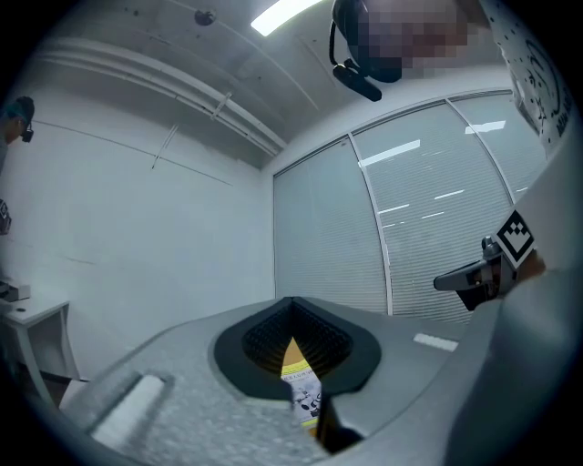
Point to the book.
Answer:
(301, 389)

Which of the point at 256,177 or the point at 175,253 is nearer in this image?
the point at 175,253

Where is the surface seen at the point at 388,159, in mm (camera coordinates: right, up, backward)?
(832, 606, -935)

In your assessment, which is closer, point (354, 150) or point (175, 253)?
point (175, 253)

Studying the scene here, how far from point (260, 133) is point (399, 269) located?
2.161m

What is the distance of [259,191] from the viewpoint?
2.013 metres

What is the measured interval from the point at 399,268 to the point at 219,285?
1.563m

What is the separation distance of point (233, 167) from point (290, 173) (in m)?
0.811

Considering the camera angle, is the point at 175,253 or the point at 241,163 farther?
the point at 241,163

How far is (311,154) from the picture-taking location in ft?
4.953

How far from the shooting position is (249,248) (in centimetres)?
163.9

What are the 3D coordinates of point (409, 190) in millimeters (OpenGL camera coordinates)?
(886, 303, -806)

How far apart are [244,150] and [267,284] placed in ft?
6.754

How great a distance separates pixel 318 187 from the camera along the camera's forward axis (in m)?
1.369

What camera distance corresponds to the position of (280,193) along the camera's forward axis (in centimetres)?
173.7

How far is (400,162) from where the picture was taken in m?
0.868

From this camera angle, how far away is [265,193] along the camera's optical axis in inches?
75.41

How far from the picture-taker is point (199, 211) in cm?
129.1
